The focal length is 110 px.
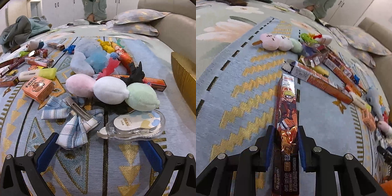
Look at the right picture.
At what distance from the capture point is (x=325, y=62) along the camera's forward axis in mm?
281

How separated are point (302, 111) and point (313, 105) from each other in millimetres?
28

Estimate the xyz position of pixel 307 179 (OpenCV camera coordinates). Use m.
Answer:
(0.018, 0.098, 0.101)

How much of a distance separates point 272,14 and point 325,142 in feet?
1.945

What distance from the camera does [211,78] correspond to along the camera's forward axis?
0.111 meters

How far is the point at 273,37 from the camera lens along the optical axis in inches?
7.54

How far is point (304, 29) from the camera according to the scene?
44.7 centimetres

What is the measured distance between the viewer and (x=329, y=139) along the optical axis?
0.489 feet

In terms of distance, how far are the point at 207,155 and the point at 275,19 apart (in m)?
0.495

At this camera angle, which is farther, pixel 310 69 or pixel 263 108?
pixel 310 69

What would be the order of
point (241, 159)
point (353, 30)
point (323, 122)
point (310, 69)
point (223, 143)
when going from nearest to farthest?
point (241, 159), point (223, 143), point (323, 122), point (310, 69), point (353, 30)

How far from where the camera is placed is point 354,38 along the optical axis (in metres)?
0.701

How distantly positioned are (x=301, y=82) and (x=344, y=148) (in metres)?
0.140

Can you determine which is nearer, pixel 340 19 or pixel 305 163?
pixel 305 163

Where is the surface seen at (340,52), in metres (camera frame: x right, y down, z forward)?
(0.257, -0.252, 0.507)

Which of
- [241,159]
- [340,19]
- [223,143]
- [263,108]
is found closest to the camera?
[241,159]

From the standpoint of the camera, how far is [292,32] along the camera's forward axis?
1.120ft

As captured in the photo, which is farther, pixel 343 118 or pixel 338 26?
pixel 338 26

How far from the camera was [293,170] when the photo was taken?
0.083 metres

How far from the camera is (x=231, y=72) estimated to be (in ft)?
0.434

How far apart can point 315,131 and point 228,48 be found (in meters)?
0.208

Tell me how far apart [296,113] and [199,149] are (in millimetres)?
117

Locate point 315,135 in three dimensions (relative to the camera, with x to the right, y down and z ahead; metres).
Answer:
(0.031, 0.053, 0.142)
